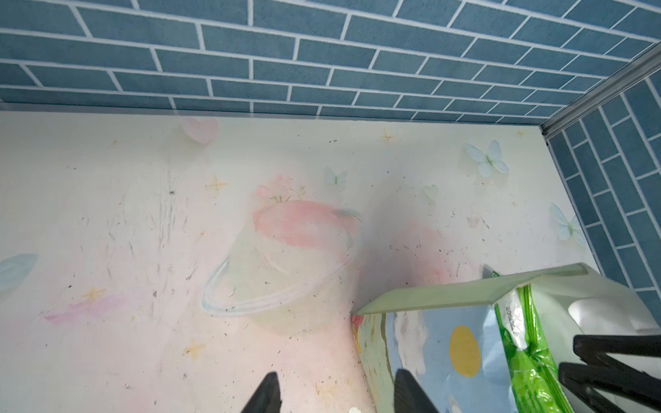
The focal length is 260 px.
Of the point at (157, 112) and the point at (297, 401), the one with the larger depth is the point at (157, 112).
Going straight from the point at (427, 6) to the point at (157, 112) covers 0.42 metres.
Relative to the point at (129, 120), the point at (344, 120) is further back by 0.11 metres.
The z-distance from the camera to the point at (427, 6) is 0.36 metres.
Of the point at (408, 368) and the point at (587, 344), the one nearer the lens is the point at (587, 344).
